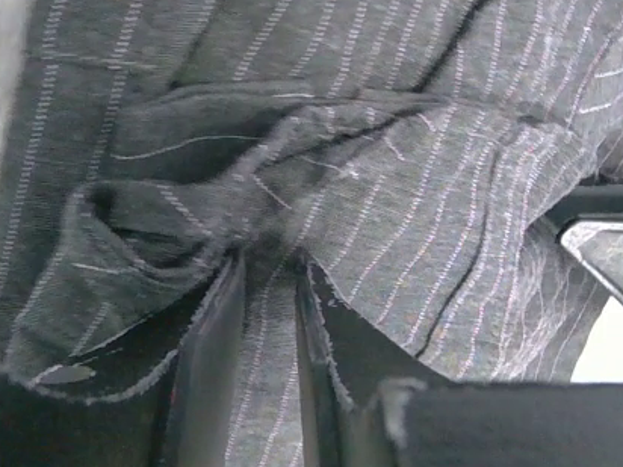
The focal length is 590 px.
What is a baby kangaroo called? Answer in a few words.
A joey

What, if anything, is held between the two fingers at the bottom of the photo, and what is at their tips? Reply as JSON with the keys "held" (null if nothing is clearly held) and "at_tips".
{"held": null, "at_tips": "dark grey cloth with pale stripes"}

I'm wondering how far the shirt at x=413, y=12 is from point x=461, y=165. Tell me briefly.
Close to 4.7 cm.

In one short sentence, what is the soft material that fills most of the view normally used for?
It is normally used to make clothes.

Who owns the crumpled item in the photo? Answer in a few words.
Can't tell from the photo.

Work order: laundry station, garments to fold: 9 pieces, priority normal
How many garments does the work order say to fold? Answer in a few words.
9 pieces

